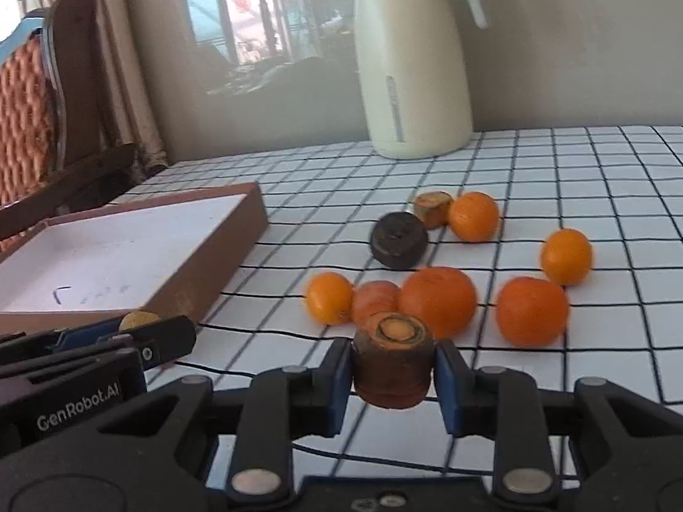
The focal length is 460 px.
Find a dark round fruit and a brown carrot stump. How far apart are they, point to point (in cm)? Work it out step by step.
Dark round fruit: at (399, 238), depth ≈ 32.5 cm
Brown carrot stump: at (396, 347), depth ≈ 13.3 cm
Gap across the image ≈ 3.3 cm
Depth gap = 32.5 - 13.3 = 19.2 cm
Distance = √(gap across the image² + depth gap²) = √(3.3² + 19.2²) = 19.5 cm
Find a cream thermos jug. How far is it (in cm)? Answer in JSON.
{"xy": [410, 54], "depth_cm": 49.8}
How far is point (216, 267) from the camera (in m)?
0.335
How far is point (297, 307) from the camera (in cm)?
30.6
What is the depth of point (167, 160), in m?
0.856
